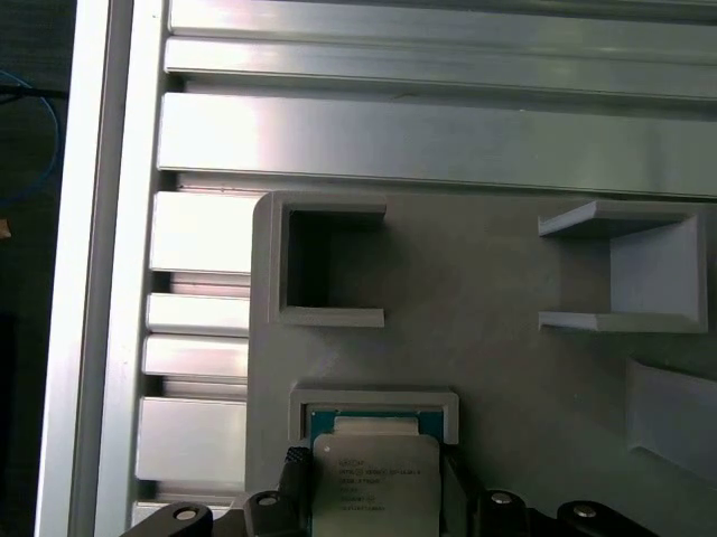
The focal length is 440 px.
Q1. Depth check: is the surface at (325, 371) in front of the surface at (295, 511) from the camera's point of view?
A1. no

Q2. quick q: the surface at (17, 138) farther from cam than the surface at (532, 243)?
A2. yes

Q3. How distant is the surface at (297, 349) from the surface at (64, 345)?
A3. about 9.0 cm

